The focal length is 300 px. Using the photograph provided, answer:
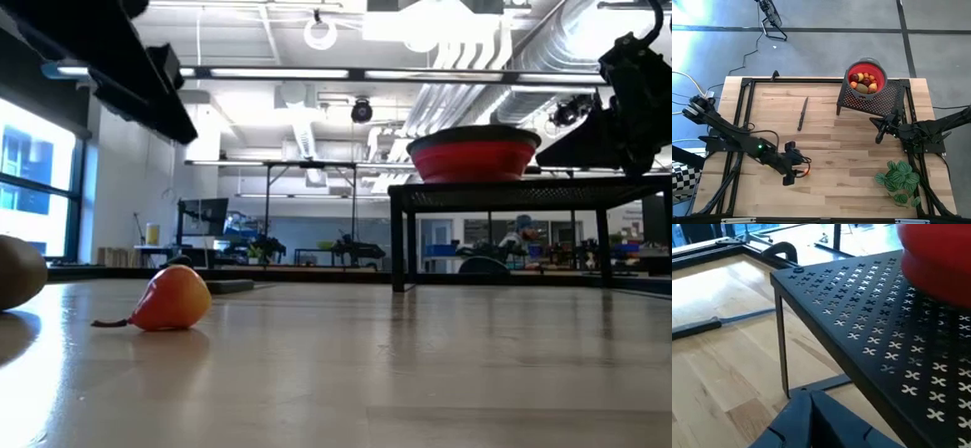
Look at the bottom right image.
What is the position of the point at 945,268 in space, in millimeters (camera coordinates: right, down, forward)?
(69, -38, 180)

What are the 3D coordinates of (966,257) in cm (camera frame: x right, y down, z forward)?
(7.5, -4.1, 16.8)

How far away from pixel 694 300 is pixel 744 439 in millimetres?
340

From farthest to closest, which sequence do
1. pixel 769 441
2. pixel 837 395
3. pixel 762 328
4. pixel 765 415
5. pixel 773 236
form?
pixel 773 236, pixel 762 328, pixel 837 395, pixel 765 415, pixel 769 441

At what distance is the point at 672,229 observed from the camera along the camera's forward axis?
317.1cm

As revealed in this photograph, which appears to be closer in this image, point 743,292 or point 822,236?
point 743,292

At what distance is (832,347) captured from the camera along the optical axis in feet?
0.559

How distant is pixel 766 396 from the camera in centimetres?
32.2

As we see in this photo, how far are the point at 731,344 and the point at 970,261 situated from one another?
0.315 m

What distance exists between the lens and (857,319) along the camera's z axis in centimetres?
18.9

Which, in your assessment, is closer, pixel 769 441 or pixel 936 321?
pixel 769 441

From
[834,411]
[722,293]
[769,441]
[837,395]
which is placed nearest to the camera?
[769,441]

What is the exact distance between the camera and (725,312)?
487 millimetres

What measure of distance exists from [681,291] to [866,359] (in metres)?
0.512

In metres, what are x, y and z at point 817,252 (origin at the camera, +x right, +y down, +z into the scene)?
(-0.056, -0.990, 3.619)

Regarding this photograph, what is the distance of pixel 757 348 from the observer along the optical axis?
1.311ft

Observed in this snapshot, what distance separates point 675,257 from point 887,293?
64.8 centimetres

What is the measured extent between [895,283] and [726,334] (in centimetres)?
27.7

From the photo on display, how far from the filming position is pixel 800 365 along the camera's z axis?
370 mm

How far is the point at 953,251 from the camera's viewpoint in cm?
17.0

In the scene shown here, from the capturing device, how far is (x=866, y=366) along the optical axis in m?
0.151

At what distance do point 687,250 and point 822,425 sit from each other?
769mm

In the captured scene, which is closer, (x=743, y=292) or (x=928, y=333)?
(x=928, y=333)
